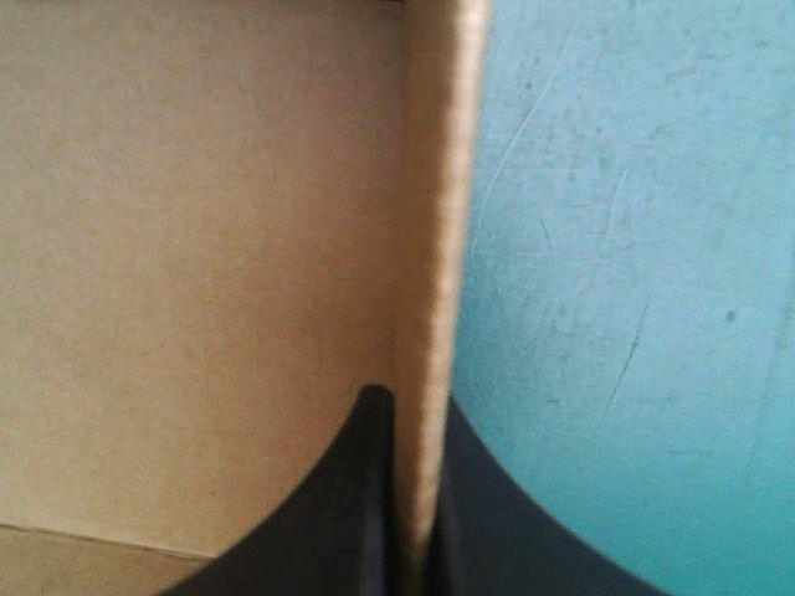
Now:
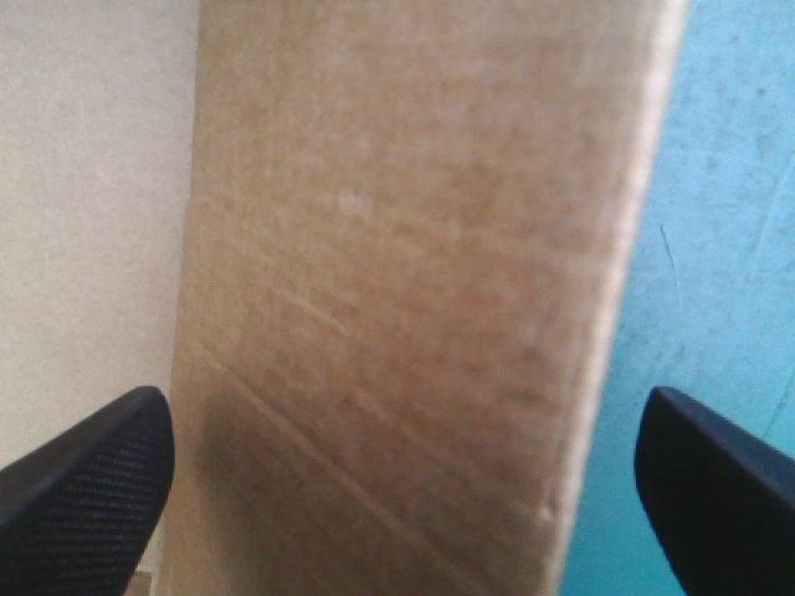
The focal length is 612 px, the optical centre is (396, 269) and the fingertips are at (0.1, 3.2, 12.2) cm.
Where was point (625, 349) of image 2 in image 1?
[524, 308]
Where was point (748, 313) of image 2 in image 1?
[605, 279]
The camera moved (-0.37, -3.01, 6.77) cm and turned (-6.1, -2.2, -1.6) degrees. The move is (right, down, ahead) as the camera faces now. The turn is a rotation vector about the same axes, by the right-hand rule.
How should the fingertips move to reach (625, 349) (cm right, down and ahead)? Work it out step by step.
Same point in image 1: (524, 308)
Lens distortion: small
Without the rotation = (524, 308) rotated by (6.1, 2.2, 1.6) degrees = (548, 247)
Shift in y = 247 - 349 = -102 px
Pixels from centre = 247 - 269 = -22 px
Depth = (focal length * move down - pixels from centre * move ahead) / shift = (612 * (-3.01) - (-22) * 6.77) / (-102) = (-1842.12 - (-148.94)) / (-102) = -1693.18 / (-102) = 16.6 cm
Right of the camera = (x - centre x) * depth / focal length = (625 - 396) * 16.6 / 612 = 6.2 cm
Down from the camera = (y - centre y) * depth / focal length = (349 - 269) * 16.6 / 612 = 2.2 cm
From the fingertips = (right, down, depth) - fingertips = (6.2, 2.2, 16.6) - (0.1, 3.2, 12.2) = (6.1, -1.0, 4.4) cm
Is that point where the fingertips would close? no
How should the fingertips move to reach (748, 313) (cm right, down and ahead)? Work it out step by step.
Same point in image 1: (605, 279)
Lens distortion: small
Without the rotation = (605, 279) rotated by (6.1, 2.2, 1.6) degrees = (633, 220)
Shift in x = 633 - 748 = -115 px
Pixels from centre = 633 - 396 = 237 px
Depth = (focal length * move right - pixels from centre * move ahead) / shift = (612 * (-0.37) - 237 * 6.77) / (-115) = (-226.44 - 1604.49) / (-115) = -1830.93 / (-115) = 15.9 cm
Right of the camera ~ 9.0 cm
Down from the camera ~ 1.1 cm
From the fingertips = (right, down, depth) - fingertips = (9.0, 1.1, 15.9) - (0.1, 3.2, 12.2) = (8.9, -2.1, 3.7) cm
Is that point where the fingertips would close? no
